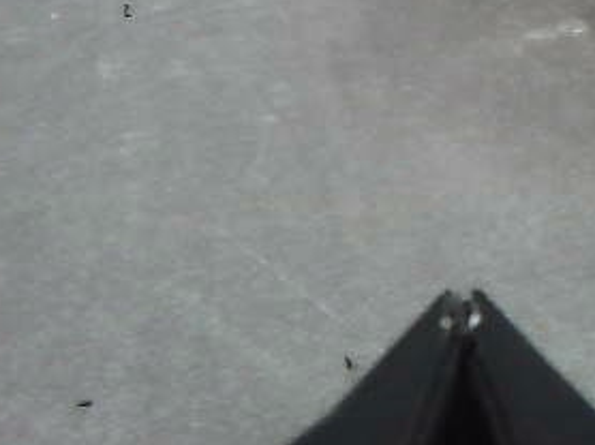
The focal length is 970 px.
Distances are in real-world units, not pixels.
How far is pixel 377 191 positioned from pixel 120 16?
0.622 feet

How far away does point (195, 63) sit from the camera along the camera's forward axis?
0.430 meters

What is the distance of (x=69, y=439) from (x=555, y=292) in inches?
5.63

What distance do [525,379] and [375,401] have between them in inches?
0.63

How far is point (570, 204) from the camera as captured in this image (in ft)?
1.076

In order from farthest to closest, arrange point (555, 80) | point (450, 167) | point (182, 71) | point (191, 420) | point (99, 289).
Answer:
point (182, 71) > point (555, 80) > point (450, 167) > point (99, 289) > point (191, 420)

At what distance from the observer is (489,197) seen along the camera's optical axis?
0.335 meters

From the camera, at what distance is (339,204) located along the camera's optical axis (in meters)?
0.343

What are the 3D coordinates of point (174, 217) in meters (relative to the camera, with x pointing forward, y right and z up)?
(0.348, -0.042, 0.002)

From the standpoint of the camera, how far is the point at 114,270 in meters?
0.329

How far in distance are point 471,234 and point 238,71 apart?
0.147 m

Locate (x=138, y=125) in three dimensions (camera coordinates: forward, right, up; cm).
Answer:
(39.5, -6.2, 3.9)

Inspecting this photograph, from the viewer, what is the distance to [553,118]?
369mm

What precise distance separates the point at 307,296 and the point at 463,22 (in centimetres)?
18.8

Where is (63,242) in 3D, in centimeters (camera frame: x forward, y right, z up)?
(34.3, -7.6, -0.6)

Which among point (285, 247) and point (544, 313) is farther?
point (285, 247)

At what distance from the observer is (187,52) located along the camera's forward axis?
44.0cm

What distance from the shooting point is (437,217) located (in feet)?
1.084

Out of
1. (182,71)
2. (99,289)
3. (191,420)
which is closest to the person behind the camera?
(191,420)

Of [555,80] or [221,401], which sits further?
[555,80]

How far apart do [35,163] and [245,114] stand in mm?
78

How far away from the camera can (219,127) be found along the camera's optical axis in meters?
0.389

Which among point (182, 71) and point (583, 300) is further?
point (182, 71)
